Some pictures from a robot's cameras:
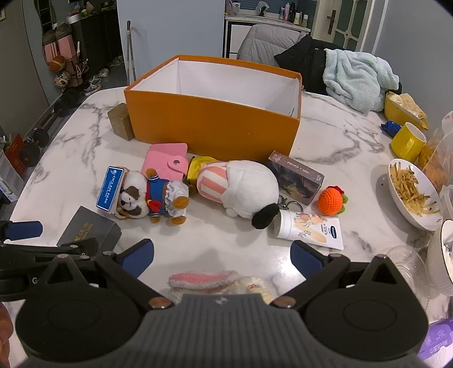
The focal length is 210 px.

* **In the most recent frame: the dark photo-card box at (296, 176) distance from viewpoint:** 29.6 cm
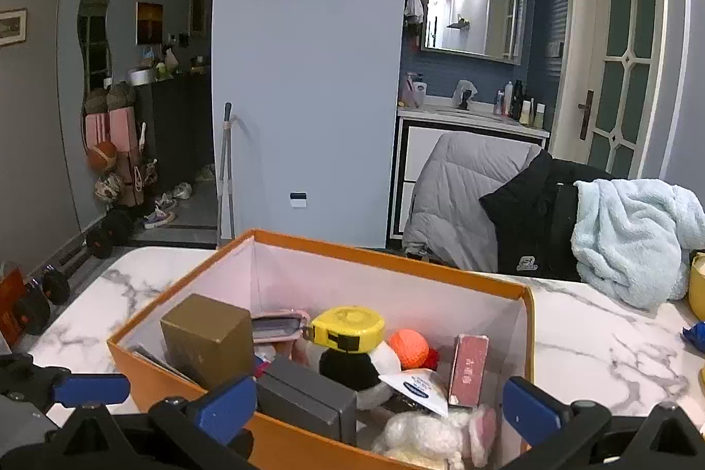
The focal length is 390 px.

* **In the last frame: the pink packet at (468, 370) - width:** 2.5 cm
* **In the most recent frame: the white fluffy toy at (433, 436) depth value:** 24.0 cm
